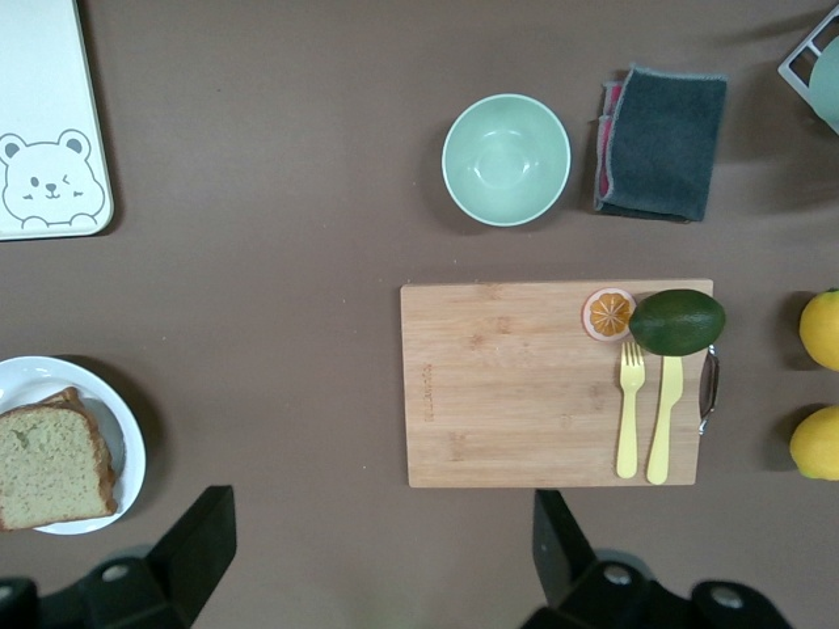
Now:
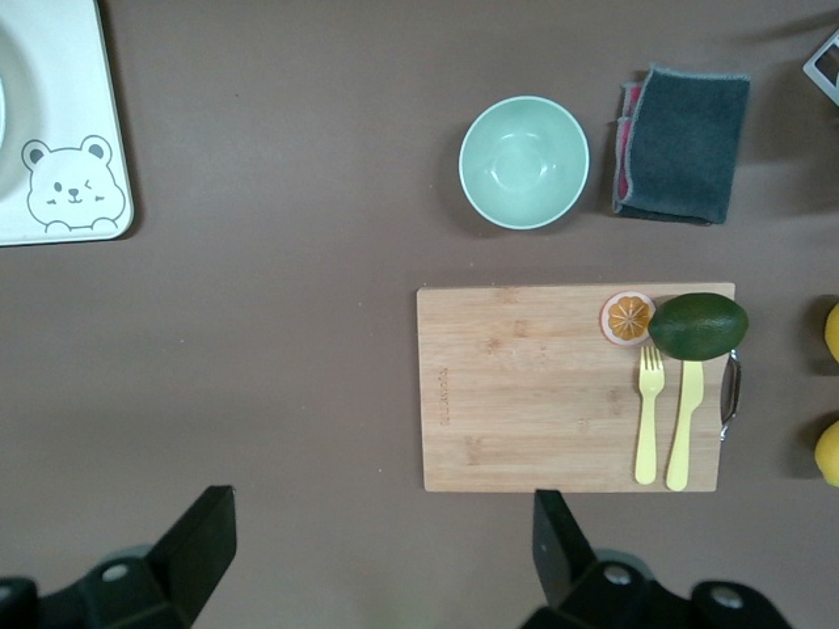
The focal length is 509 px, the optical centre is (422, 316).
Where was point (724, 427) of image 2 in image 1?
[703, 422]
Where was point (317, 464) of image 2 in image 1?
[301, 461]
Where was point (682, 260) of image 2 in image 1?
[662, 257]
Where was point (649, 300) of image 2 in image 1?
[630, 297]
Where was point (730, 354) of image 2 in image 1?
[709, 349]
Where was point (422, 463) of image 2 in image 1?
[407, 459]
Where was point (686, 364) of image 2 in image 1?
[666, 360]
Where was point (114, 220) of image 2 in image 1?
[94, 216]
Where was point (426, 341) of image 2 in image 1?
[410, 338]
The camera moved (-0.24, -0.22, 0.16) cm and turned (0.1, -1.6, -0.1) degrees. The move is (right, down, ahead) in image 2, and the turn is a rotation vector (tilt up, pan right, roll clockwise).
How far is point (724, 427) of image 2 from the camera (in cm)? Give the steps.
Match in image 1: (703, 422)
Lens distortion: small
Corrected for the turn = (703, 422) rotated by (-0.1, 1.6, 0.1) degrees = (722, 425)
Parallax in x = 722 - 724 = -2 px, too small to triangulate
Depth ≈ 55.7 cm
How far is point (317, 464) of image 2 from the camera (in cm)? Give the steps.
Match in image 1: (301, 461)
Lens distortion: small
Corrected for the turn = (301, 461) rotated by (-0.1, 1.6, 0.1) degrees = (316, 461)
Parallax in y = 461 - 464 = -3 px, too small to triangulate
Depth ≈ 61.1 cm
